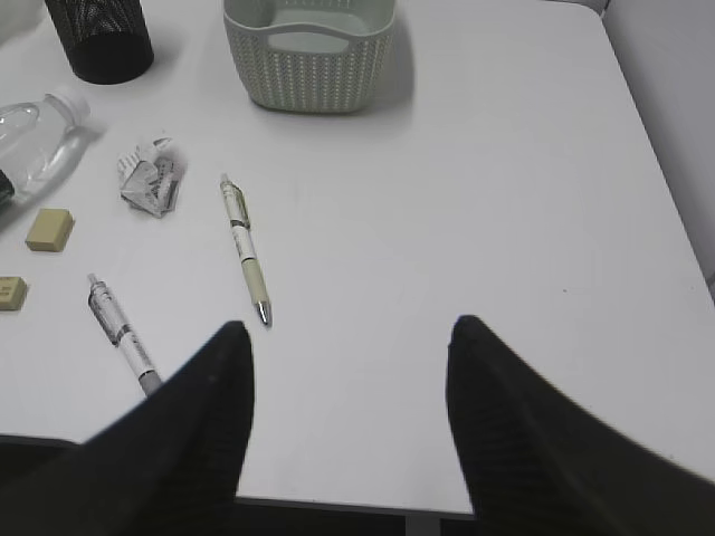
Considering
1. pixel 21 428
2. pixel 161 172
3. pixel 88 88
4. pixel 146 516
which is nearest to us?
pixel 146 516

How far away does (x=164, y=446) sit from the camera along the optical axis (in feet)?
0.241

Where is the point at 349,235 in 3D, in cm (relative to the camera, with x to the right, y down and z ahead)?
(-0.8, -1.0, 43.2)

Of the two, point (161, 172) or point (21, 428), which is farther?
point (161, 172)

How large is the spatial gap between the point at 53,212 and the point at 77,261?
0.045 metres

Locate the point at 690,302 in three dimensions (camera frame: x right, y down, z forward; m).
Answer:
(0.248, 0.041, 0.414)

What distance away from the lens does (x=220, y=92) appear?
526 mm

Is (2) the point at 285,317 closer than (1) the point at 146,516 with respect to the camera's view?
No

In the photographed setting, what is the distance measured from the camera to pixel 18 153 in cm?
41.3

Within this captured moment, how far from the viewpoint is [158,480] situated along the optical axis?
0.065 m

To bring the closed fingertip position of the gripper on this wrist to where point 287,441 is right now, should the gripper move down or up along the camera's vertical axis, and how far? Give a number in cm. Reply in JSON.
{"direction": "down", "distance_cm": 9.3}

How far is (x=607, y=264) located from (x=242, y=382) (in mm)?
390

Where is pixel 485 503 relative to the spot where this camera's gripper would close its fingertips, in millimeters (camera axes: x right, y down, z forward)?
(23, 20, -23)

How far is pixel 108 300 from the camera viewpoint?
37.7cm

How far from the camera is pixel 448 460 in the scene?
33.4 centimetres

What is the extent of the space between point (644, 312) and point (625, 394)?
0.072 meters

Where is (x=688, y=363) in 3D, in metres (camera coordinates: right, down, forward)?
(0.228, 0.081, 0.384)

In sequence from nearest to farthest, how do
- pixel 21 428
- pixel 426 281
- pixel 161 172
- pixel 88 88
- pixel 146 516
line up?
pixel 146 516 → pixel 21 428 → pixel 426 281 → pixel 161 172 → pixel 88 88

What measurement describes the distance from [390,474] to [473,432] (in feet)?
0.804

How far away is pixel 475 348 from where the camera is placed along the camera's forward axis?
102 millimetres

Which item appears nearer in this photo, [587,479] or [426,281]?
[587,479]

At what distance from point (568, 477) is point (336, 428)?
11.48 inches

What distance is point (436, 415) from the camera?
35.0 centimetres

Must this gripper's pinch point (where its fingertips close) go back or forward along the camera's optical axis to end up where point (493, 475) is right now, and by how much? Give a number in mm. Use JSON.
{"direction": "back", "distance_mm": 29}

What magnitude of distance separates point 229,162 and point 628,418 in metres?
0.358

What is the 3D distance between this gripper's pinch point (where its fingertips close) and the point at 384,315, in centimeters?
27.2

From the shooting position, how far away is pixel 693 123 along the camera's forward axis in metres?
0.485
